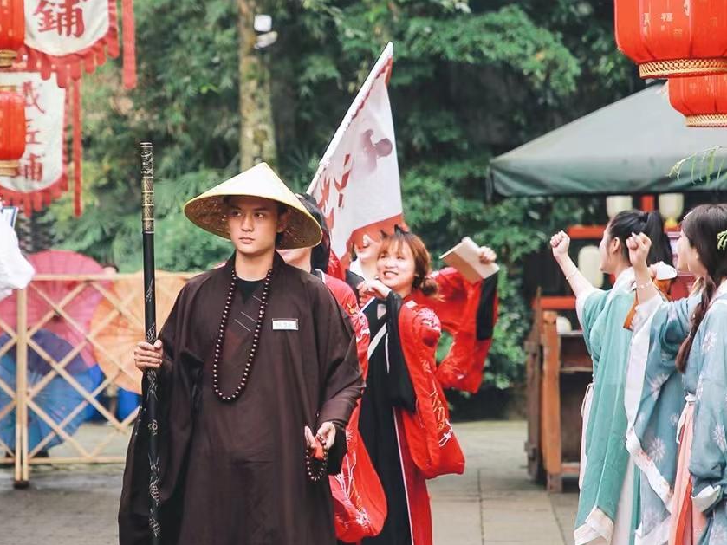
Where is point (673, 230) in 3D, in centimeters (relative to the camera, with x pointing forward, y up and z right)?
(1587, 38, 282)

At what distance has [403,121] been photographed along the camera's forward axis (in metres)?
20.8

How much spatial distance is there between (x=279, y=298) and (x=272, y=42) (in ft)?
45.7

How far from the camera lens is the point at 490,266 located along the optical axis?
10.3m

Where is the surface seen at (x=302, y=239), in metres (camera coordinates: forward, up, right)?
(6.67, 0.13, -0.23)

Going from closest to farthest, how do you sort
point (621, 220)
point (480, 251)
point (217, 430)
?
point (217, 430), point (621, 220), point (480, 251)

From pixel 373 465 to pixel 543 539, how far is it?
3491 millimetres

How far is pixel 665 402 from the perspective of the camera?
7.04 meters

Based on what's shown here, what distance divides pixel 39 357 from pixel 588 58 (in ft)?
29.0

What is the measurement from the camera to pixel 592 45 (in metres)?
20.7

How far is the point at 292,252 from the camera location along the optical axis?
7.72m

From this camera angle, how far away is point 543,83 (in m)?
20.6

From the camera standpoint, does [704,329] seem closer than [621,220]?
Yes

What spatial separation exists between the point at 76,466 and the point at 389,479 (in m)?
8.16

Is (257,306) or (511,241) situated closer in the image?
(257,306)

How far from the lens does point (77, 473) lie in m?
15.4

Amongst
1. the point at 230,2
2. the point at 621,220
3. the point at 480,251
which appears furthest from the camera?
the point at 230,2

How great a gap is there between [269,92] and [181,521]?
1434 cm

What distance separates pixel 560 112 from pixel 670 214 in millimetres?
4850

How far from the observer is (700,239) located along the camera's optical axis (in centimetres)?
655

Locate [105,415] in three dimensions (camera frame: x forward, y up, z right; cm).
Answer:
(1442, -120, -216)

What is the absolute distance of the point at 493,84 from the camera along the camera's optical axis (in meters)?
21.0

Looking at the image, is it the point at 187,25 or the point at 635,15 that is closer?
the point at 635,15
